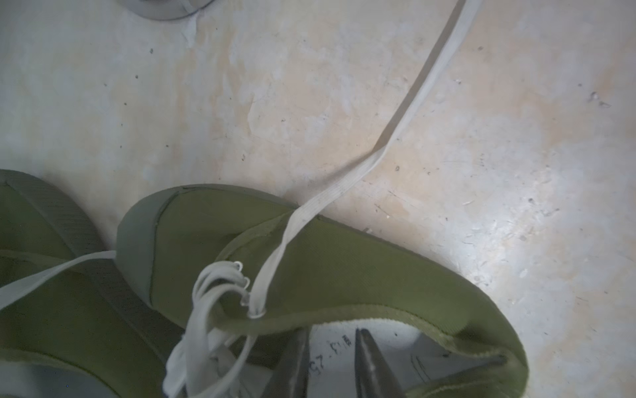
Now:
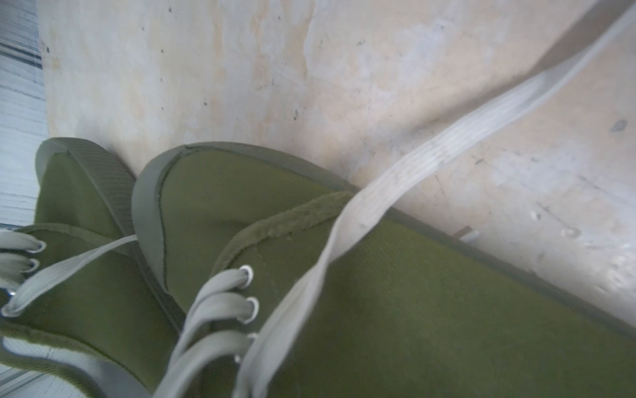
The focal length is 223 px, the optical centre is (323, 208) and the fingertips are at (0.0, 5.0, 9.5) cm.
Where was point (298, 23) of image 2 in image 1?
[244, 103]
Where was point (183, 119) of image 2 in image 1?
[143, 156]
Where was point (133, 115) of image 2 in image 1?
[84, 151]
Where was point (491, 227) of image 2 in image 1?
[358, 218]
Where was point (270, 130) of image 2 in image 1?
[224, 167]
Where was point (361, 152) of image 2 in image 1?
[287, 181]
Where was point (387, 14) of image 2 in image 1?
[296, 108]
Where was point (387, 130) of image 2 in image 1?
[301, 168]
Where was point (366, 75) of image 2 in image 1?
[287, 137]
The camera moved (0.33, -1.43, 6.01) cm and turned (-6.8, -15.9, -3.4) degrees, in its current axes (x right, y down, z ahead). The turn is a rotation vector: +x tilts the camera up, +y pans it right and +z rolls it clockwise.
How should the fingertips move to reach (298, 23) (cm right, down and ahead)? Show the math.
In image 1: (244, 103)
Lens distortion: small
With the camera's turn undone = (244, 103) rotated by (6.8, 15.9, 3.4) degrees = (313, 73)
Parallax in y = 73 − 23 = 50 px
Pixels from centre = 73 − 208 = -135 px
Depth = (focal length × move down − pixels from centre × move ahead) ÷ parallax = (223 × (-1.43) − (-135) × 6.01) ÷ 50 = (-318.89 − (-811.35)) ÷ 50 = 492.46 ÷ 50 = 9.8 cm
Right of the camera ≈ -1.1 cm
Down from the camera ≈ -7.7 cm
From the fingertips = (right, down, depth) − fingertips = (-1.1, -7.7, 9.8) − (0.0, 5.0, 9.5) = (-1.1, -12.7, 0.3) cm
Would closing now pinch that exact spot? no
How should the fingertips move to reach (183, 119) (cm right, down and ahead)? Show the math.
In image 1: (143, 156)
Lens distortion: small
With the camera's turn undone = (143, 156) rotated by (6.8, 15.9, 3.4) degrees = (228, 130)
Parallax in x = 228 − 183 = 45 px
Pixels from centre = 228 − 323 = -95 px
Depth = (focal length × move right − pixels from centre × move ahead) ÷ parallax = (223 × 0.33 − (-95) × 6.01) ÷ 45 = (73.59 − (-570.95)) ÷ 45 = 644.54 ÷ 45 = 14.3 cm
Right of the camera ≈ -9.1 cm
Down from the camera ≈ -5.4 cm
From the fingertips = (right, down, depth) − fingertips = (-9.1, -5.4, 14.3) − (0.0, 5.0, 9.5) = (-9.1, -10.4, 4.8) cm
Would closing now pinch that exact spot? no
